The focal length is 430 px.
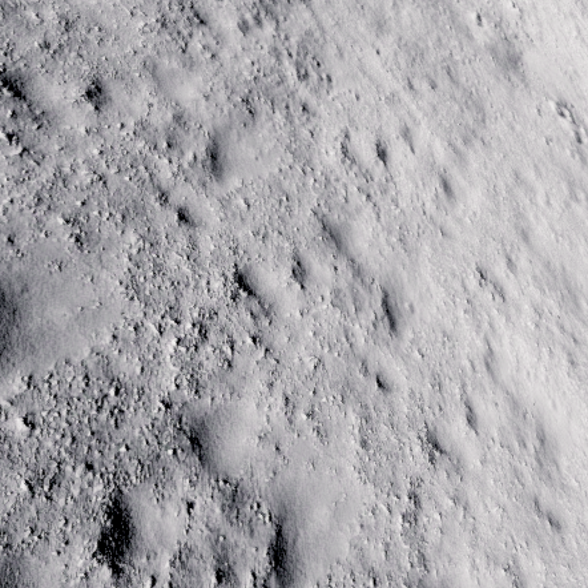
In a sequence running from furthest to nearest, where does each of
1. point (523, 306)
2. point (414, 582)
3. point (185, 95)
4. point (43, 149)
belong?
point (523, 306)
point (185, 95)
point (414, 582)
point (43, 149)

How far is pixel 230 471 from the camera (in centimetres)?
560

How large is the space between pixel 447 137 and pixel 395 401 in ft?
24.5

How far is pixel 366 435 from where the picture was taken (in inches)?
264

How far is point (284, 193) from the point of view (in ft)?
25.0

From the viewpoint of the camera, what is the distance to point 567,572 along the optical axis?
749 centimetres

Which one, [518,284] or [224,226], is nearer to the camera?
[224,226]

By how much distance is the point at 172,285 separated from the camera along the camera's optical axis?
19.8 feet

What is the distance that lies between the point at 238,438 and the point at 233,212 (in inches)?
133

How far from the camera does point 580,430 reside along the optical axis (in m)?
8.83

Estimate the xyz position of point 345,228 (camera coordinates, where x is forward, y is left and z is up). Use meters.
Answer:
(8.08, -1.01, 1.30)

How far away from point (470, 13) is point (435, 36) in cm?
328

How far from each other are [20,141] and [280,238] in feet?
12.4

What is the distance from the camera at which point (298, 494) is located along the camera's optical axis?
590 centimetres

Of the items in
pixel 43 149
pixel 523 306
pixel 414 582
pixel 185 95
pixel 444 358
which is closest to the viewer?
pixel 43 149

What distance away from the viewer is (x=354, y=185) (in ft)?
28.3

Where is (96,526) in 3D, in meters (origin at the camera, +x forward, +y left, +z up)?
(4.78, 1.94, -2.28)

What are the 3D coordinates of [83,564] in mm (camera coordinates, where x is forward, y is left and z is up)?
(4639, 1982, -2546)

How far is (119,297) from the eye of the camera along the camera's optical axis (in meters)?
5.64

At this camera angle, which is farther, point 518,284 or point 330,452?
point 518,284

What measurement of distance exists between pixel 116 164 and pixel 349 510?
19.2 feet

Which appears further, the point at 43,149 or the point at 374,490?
the point at 374,490

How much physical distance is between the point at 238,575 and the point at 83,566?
1.63 metres
